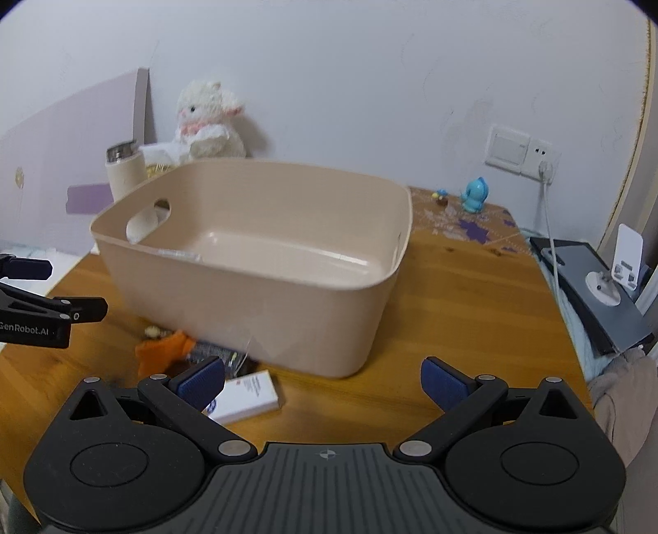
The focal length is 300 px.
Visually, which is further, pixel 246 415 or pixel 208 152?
pixel 208 152

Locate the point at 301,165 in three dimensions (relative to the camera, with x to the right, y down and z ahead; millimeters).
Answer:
(-27, -146, 343)

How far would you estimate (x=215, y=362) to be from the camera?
12.0cm

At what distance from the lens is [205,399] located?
106mm

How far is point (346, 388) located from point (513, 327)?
8.66 inches

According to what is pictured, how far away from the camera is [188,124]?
50.3 centimetres

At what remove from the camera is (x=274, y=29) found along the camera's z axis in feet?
1.462

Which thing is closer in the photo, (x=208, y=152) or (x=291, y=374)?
(x=291, y=374)

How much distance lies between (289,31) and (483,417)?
67.1 centimetres

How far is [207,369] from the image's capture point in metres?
0.112

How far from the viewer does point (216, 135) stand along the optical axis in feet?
1.662

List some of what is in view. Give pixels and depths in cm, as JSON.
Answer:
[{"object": "empty basket", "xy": [255, 296], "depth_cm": 20.0}, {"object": "counter", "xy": [452, 312], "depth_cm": 33.3}]

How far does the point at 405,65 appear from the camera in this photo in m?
0.455

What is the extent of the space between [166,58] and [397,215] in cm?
67.3

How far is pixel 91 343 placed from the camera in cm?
27.3

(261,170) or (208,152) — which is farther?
(208,152)

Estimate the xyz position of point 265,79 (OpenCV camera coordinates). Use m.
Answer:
(-0.122, -0.437, 0.522)

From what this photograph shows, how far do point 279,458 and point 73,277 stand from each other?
19.30 inches
